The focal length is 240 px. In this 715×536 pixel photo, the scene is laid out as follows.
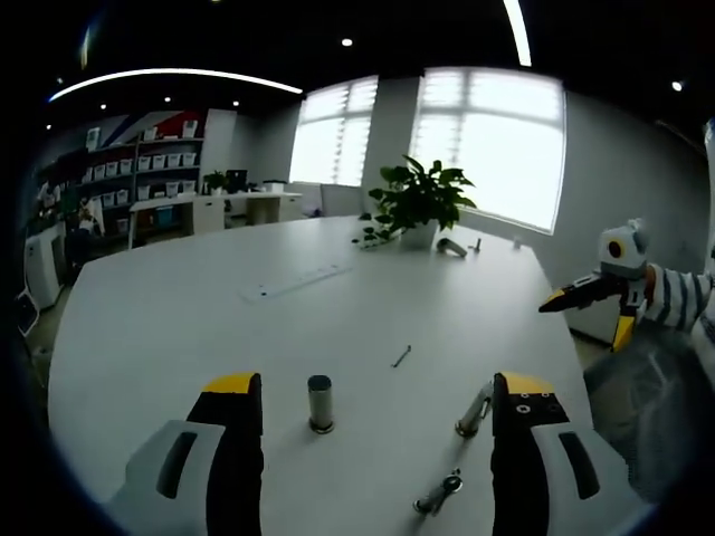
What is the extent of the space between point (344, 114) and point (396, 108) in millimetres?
993

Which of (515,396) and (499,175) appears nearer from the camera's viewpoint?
(515,396)

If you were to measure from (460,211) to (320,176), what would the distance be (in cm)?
231.6

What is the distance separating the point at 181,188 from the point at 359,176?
11.492 ft

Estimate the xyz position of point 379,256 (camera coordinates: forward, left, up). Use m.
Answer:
(0.732, -0.018, 0.055)

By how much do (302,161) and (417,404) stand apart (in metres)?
4.304

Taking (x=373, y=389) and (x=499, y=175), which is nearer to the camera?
(x=373, y=389)

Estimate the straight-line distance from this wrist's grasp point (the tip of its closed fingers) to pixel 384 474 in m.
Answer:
0.118

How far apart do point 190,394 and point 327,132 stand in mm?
3961

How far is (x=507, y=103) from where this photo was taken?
5.724 feet

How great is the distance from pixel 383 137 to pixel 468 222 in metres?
1.500

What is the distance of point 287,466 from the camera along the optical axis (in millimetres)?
142

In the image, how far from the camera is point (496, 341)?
1.198ft

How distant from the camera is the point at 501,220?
217.1cm

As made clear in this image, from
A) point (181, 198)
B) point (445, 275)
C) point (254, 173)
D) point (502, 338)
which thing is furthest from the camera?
point (254, 173)

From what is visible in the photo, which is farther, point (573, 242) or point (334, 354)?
point (573, 242)

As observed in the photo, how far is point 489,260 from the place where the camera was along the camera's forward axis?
92.1 cm

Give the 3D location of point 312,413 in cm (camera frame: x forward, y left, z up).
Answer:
(17.8, 5.4, -12.2)

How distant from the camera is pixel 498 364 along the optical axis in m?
0.305

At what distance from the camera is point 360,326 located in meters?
0.366

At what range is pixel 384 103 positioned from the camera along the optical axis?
250.8 cm

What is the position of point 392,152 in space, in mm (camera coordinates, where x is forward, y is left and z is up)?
(2633, -237, 1491)

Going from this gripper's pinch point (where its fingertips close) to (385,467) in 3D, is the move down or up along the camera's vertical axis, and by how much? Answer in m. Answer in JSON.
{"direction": "down", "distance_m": 0.110}

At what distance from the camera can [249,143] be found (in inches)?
170.89

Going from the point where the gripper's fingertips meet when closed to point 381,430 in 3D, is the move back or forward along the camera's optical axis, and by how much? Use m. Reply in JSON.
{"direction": "forward", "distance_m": 0.080}

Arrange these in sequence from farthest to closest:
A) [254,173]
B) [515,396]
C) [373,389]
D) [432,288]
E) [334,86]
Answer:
[254,173] > [334,86] > [432,288] > [373,389] > [515,396]

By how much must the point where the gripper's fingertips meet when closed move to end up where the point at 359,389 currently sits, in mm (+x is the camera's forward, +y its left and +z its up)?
(131, 20, -71)
